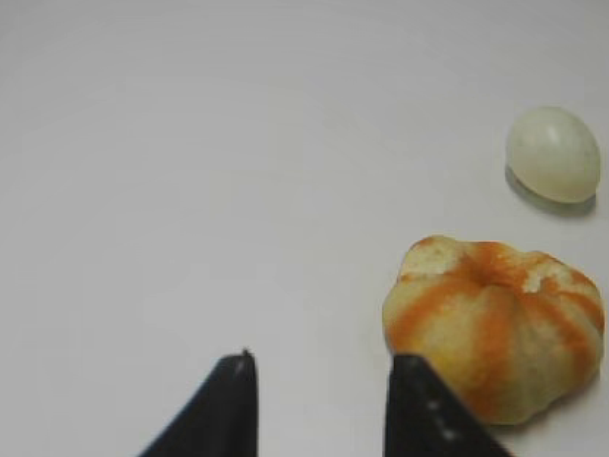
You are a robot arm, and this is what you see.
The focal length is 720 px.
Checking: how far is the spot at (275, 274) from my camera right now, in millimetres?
About 382 mm.
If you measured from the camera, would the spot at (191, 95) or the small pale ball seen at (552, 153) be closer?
The small pale ball seen at (552, 153).
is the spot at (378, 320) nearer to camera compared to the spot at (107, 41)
Yes.
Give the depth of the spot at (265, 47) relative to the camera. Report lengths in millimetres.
About 502 mm.
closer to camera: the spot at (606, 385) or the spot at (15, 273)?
The spot at (606, 385).
